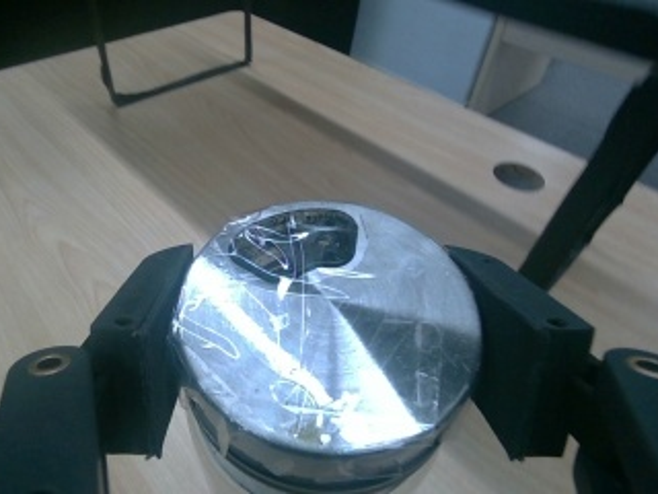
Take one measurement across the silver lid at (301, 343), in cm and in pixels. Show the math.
Real size ≈ 5.4 cm
Edges: (175, 343), (480, 343)
Size in pixels = 480 − 175 = 305 px
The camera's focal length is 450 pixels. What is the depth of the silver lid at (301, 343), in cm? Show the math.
Depth = focal length × real size / size in pixels = 450 × 5.4 / 305 = 8.0 cm
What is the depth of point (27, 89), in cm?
54.7
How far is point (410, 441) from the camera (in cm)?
6.9
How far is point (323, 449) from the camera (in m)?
0.068
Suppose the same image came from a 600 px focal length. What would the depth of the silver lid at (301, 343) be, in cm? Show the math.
Depth = focal length × real size / size in pixels = 600 × 5.4 / 305 = 10.6 cm
